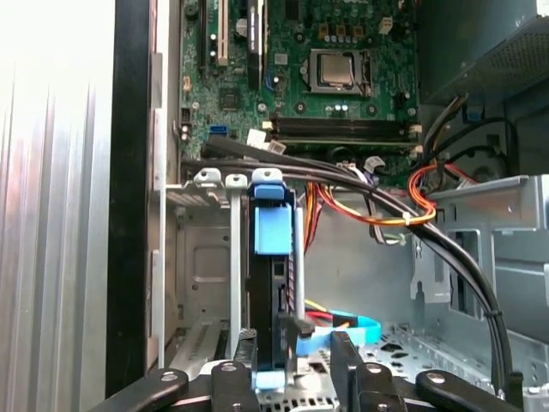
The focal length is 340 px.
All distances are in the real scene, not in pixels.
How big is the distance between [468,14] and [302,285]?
0.269 metres

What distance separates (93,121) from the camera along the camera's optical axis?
345 mm

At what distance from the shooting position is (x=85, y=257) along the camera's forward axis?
33.3 cm

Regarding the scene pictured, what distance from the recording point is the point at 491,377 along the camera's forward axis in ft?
0.713

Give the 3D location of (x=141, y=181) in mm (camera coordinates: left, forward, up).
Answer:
(68, 172, 15)

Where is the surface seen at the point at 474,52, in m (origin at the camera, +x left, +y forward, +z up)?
(-0.165, 0.277, 0.130)

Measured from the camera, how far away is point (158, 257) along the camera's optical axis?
178 mm

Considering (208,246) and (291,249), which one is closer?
(291,249)

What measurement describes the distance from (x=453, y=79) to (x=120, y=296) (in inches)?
12.73

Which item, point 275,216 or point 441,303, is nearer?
point 275,216

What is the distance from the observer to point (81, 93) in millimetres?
346

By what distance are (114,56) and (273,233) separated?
12.7cm

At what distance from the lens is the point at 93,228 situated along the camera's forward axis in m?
0.336

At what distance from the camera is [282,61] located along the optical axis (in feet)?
1.135

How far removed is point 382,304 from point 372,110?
20.3 centimetres

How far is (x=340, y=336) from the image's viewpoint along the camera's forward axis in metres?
0.144

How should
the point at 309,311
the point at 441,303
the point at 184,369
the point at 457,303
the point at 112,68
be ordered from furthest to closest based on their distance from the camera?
the point at 457,303, the point at 441,303, the point at 309,311, the point at 184,369, the point at 112,68

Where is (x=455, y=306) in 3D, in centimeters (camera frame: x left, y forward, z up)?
(-18.5, 34.6, -9.9)

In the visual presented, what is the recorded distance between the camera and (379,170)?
33.8cm

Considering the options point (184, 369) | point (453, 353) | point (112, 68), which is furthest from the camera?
point (453, 353)

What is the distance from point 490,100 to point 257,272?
0.327m

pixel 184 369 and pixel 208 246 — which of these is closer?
pixel 184 369

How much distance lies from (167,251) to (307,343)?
182 millimetres
